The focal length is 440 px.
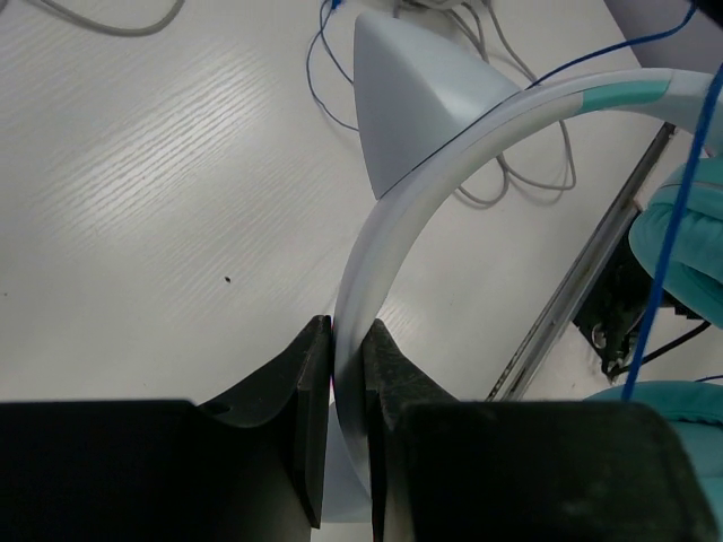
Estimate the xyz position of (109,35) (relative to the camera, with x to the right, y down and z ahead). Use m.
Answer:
(-0.181, -0.171, 0.310)

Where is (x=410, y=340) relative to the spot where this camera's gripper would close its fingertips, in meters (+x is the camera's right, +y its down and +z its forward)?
(0.048, 0.041, 0.254)

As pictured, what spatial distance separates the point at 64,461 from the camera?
0.031 m

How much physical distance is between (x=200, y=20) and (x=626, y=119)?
20.96 inches

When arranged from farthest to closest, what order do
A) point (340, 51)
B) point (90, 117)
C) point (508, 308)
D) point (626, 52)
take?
point (626, 52) → point (508, 308) → point (340, 51) → point (90, 117)

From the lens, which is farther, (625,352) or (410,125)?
(625,352)

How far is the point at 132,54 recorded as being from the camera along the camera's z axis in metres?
0.316

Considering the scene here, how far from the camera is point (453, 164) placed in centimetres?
11.1

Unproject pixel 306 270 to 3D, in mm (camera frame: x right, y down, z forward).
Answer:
(-48, -6, 364)

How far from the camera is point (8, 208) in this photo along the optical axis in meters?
0.276

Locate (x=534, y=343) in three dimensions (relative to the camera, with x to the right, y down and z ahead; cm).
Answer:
(18.2, 7.1, 47.2)

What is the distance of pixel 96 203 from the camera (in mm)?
299

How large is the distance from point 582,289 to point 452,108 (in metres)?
0.456

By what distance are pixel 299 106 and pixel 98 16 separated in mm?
152

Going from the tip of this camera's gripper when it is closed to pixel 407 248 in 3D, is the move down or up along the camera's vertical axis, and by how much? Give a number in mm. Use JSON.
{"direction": "up", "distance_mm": 24}

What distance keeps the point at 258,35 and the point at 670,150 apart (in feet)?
1.888

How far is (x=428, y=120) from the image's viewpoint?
112 mm

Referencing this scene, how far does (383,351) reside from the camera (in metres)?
0.109

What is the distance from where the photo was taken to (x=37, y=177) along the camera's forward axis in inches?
11.19

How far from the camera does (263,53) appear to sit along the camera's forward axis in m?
0.361

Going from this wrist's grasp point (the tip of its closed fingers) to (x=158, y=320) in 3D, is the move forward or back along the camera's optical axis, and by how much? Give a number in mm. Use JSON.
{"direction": "forward", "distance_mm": 161}

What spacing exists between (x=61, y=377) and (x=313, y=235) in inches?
7.96

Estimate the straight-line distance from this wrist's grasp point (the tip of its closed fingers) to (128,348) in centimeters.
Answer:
22.0

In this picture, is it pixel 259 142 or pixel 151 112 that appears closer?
pixel 151 112

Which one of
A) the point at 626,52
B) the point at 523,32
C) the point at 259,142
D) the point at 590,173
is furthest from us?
the point at 626,52

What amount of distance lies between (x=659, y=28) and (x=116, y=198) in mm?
685

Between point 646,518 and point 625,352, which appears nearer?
point 646,518
